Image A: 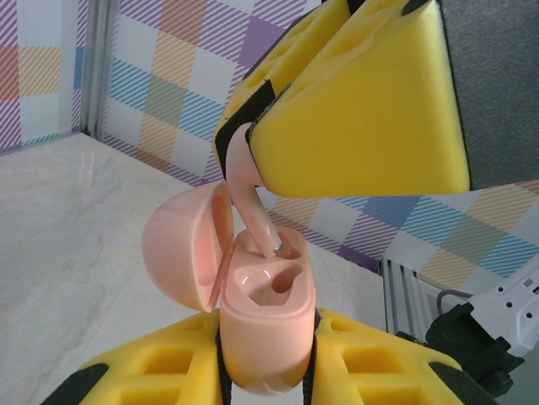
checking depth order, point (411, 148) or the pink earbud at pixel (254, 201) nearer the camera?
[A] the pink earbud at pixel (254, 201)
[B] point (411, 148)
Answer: B
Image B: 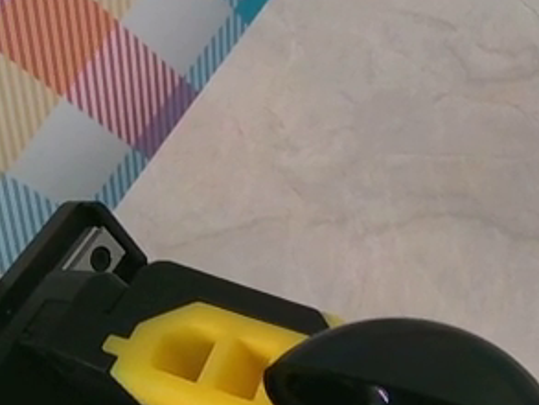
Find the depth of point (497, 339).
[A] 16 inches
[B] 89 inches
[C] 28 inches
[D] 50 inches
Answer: A
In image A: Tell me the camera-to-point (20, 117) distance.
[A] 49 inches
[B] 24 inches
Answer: B
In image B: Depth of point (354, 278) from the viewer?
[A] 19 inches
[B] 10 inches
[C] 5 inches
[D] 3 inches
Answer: A
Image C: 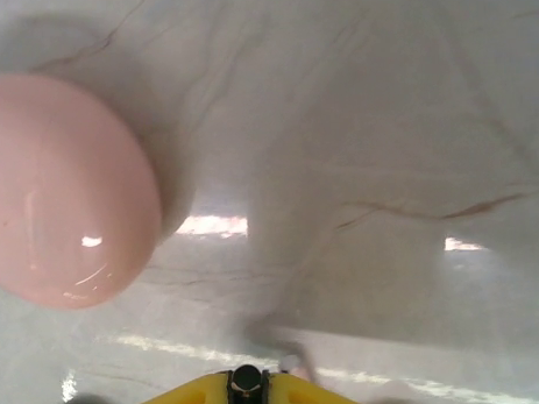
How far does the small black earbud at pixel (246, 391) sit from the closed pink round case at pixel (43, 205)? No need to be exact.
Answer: 2 inches
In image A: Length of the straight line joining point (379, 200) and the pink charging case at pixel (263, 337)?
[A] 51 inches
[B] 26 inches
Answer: B
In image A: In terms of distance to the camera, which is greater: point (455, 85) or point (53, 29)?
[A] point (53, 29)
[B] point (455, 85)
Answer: A
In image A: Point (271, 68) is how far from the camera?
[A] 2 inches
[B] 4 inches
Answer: B
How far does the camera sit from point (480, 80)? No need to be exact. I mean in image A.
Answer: 2 inches
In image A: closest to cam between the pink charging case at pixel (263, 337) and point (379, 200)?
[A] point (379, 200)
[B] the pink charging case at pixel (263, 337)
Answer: B
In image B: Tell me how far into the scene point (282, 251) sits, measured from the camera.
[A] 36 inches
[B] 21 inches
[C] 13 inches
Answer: B
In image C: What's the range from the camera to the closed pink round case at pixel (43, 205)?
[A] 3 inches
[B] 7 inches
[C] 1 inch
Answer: A
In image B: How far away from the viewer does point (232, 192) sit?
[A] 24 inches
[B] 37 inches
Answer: A
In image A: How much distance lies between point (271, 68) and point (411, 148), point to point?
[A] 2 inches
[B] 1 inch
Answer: A
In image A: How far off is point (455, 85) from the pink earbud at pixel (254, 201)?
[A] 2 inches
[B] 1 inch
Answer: A
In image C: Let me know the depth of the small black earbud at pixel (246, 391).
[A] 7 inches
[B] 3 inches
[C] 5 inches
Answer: B
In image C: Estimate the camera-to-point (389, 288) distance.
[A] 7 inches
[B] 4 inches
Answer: B
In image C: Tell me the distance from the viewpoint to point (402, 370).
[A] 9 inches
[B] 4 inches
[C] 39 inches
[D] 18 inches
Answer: B
